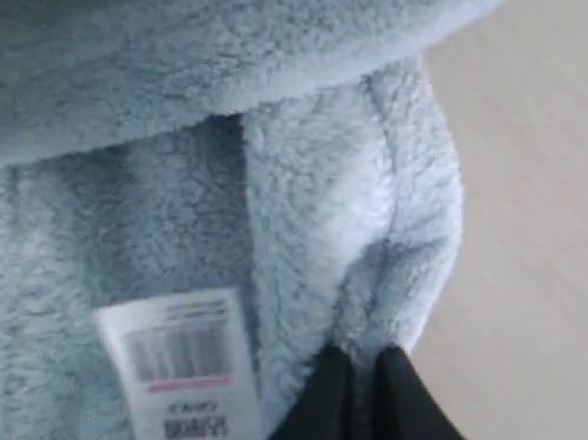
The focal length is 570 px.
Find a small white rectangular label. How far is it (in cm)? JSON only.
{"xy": [186, 381], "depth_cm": 12.6}
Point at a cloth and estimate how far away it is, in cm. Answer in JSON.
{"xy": [389, 217], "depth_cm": 11.9}
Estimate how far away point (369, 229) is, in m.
0.12
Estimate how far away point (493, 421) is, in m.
0.14
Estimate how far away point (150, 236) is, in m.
0.12
